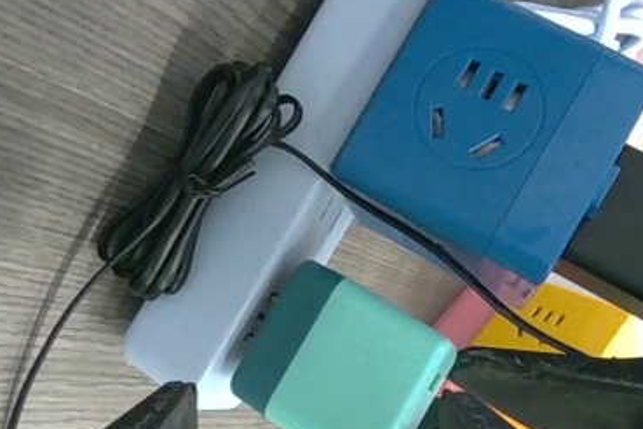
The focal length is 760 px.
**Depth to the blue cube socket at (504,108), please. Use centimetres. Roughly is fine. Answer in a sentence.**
Measured from the camera, the blue cube socket at (504,108) is 18 centimetres away.

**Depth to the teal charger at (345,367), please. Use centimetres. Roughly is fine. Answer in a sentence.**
Measured from the camera, the teal charger at (345,367) is 18 centimetres away.

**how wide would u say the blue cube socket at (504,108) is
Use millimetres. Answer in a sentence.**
The breadth of the blue cube socket at (504,108) is about 60 millimetres.

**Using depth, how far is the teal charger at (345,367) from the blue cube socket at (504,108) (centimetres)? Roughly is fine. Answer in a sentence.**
The straight-line distance between the teal charger at (345,367) and the blue cube socket at (504,108) is 7 centimetres.

